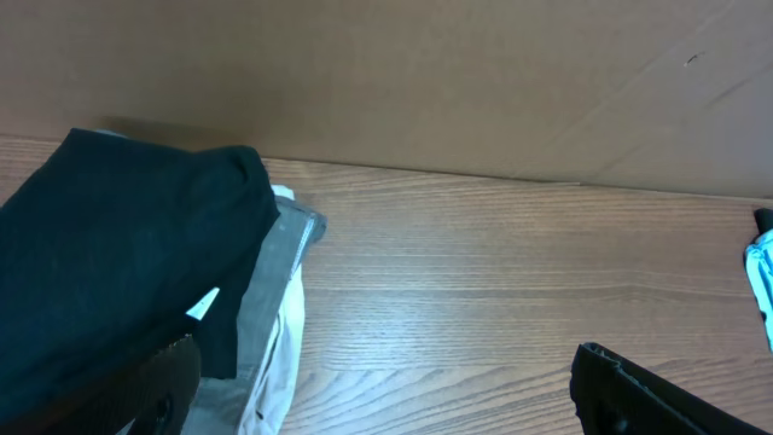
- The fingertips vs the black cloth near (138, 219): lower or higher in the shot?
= lower
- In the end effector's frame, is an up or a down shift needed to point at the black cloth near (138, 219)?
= down
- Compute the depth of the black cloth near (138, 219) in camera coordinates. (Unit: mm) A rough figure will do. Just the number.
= 290
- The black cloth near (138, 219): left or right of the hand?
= left
